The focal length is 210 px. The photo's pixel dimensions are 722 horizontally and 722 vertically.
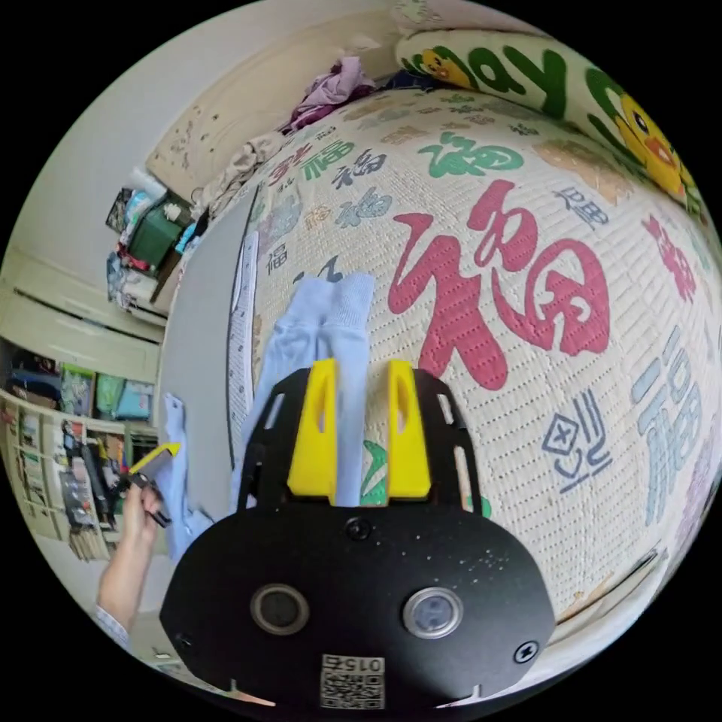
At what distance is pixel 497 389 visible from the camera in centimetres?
14.2

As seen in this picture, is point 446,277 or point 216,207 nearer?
point 446,277

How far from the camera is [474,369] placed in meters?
0.153

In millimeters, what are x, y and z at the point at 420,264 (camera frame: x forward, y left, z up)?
(193, -57, 102)

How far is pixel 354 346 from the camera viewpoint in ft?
0.661

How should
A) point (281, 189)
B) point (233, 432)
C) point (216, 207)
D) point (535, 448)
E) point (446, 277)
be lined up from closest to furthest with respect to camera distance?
point (535, 448), point (446, 277), point (233, 432), point (281, 189), point (216, 207)

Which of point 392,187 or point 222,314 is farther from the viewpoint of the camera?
point 222,314

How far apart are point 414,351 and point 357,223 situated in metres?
0.199

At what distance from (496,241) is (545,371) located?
130 millimetres

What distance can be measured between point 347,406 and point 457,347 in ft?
0.352

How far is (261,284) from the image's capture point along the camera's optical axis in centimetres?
32.1

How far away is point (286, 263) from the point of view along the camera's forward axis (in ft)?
0.988

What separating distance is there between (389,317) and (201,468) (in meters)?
0.405

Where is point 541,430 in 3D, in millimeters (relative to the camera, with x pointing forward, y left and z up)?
(120, -132, -47)

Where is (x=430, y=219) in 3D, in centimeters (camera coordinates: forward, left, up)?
(19.9, -7.6, 16.6)

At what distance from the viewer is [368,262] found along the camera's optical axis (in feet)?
0.735

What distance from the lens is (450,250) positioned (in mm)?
181

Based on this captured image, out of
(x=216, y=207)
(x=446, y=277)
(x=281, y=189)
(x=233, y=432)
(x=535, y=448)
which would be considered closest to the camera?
(x=535, y=448)

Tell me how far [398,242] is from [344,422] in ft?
0.645

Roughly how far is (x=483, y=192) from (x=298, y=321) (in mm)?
272

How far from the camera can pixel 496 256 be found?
16.0cm

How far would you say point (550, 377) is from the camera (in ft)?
0.407
